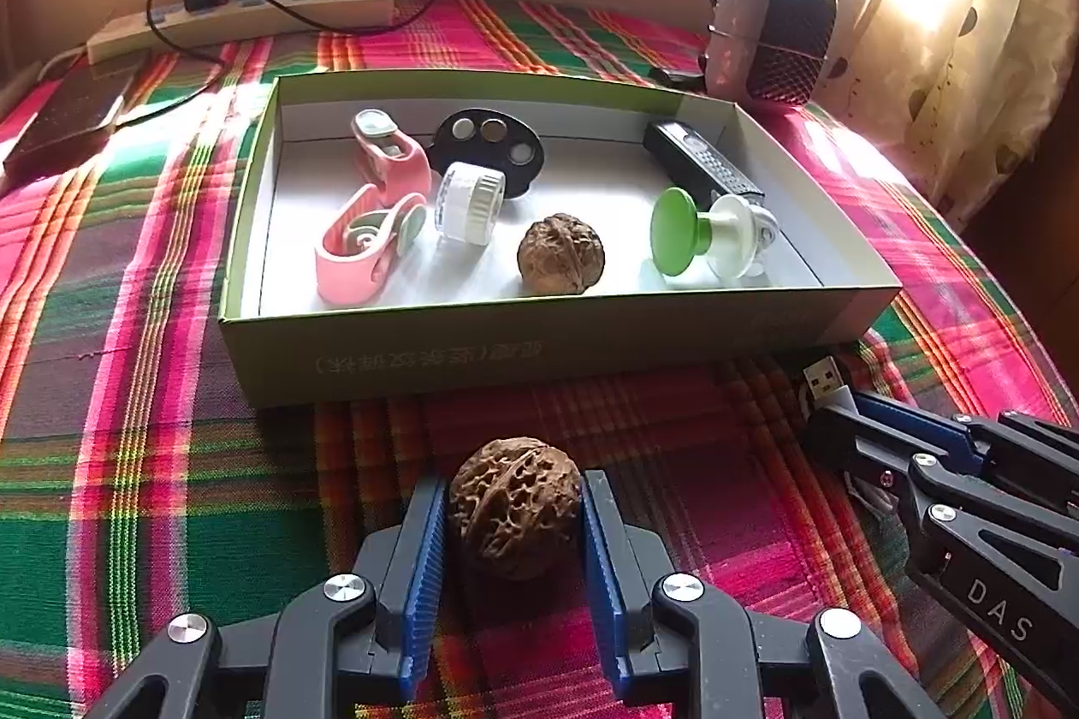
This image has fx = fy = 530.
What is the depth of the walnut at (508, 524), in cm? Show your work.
True size ≈ 3.1 cm
Edges: (497, 574), (529, 437)
Apparent size = √((529 − 497)² + (574 − 437)²) = 141 px
Depth = focal length × true size ÷ apparent size = 530 × 3.1 ÷ 141 = 11.7 cm
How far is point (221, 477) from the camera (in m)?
0.12
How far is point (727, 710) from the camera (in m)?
0.05
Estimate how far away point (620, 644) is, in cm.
7.0
